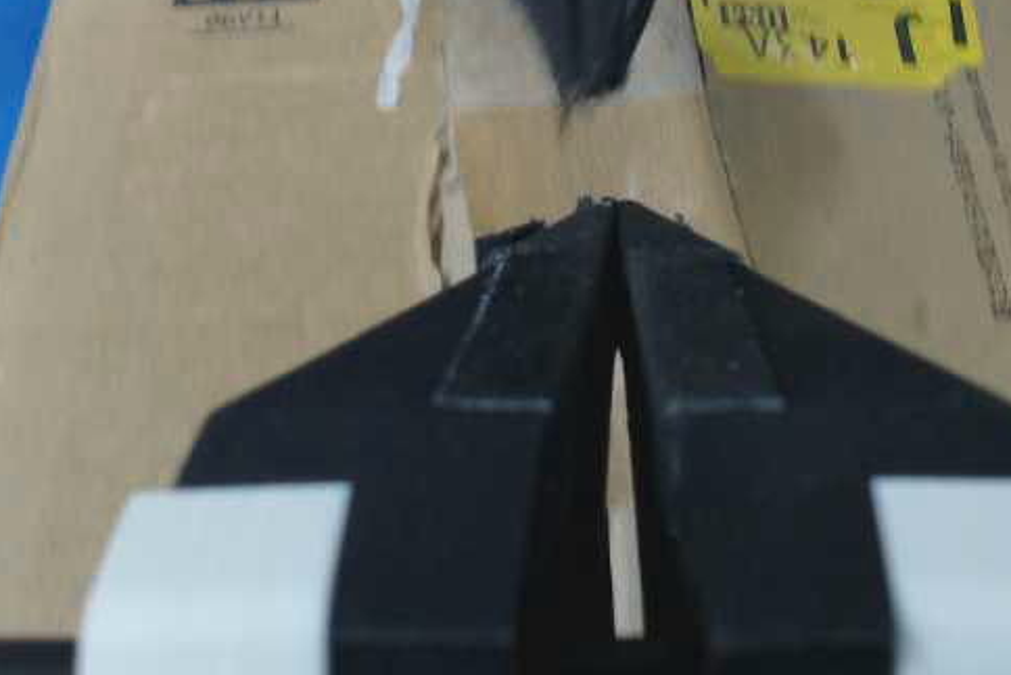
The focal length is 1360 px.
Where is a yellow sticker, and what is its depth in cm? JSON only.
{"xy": [778, 17], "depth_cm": 27.7}
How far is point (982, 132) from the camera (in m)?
0.264
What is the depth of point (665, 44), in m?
0.270
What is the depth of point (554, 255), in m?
0.137
